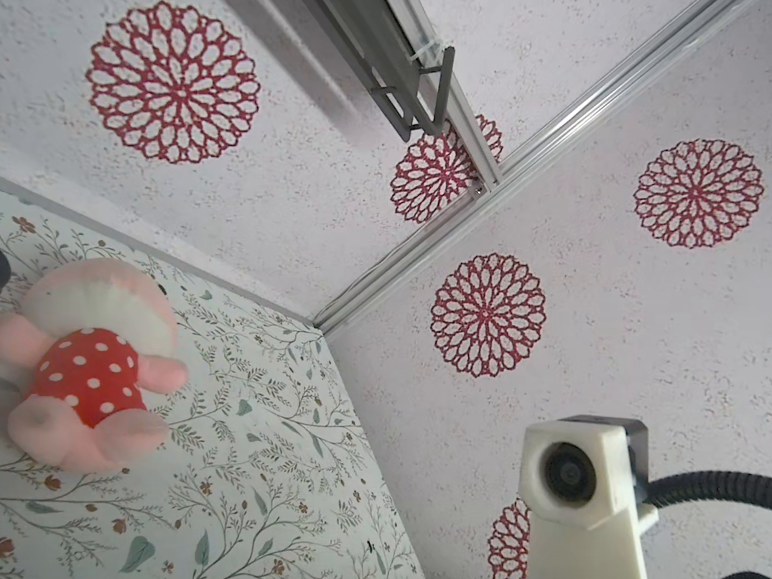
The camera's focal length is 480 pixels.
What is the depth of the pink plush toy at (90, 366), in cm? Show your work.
True span ≈ 16.5 cm
Opposite edges: (69, 263), (111, 469)
Span in pixels = sqrt((111 - 69)^2 + (469 - 263)^2) = 210 px
Depth = focal length * true span / span in pixels = 480 * 16.5 / 210 = 37.7 cm
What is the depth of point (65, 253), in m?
0.49
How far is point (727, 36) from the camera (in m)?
0.76
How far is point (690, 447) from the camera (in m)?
0.67
